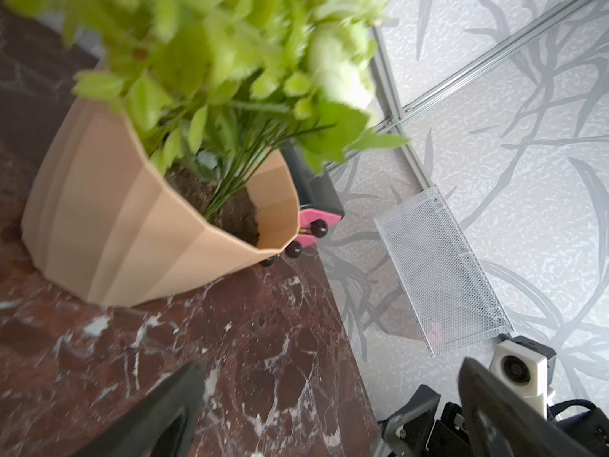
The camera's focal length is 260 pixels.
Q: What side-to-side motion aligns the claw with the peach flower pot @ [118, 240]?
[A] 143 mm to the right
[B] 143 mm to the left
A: [B] 143 mm to the left
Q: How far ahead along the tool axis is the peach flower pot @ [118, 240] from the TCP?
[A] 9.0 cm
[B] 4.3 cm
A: [A] 9.0 cm
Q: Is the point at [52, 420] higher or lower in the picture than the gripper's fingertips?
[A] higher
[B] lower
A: [B] lower
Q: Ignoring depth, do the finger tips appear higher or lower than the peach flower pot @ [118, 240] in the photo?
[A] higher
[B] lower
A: [B] lower
